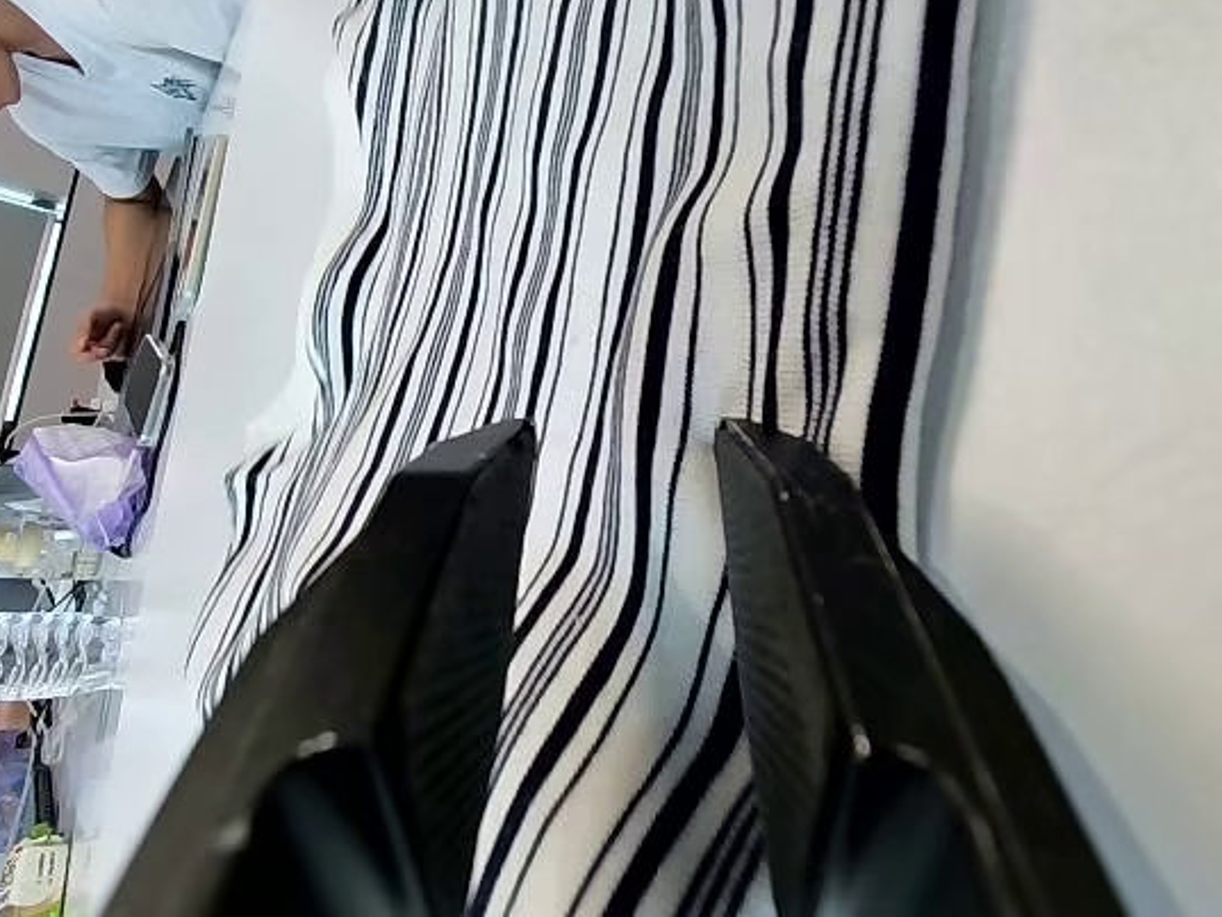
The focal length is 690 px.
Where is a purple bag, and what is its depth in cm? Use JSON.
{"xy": [78, 472], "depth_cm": 60.1}
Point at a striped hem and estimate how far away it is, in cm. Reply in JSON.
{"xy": [665, 235], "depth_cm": 12.4}
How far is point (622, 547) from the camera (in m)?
0.115
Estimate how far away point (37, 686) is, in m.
0.535
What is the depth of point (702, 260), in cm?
11.4
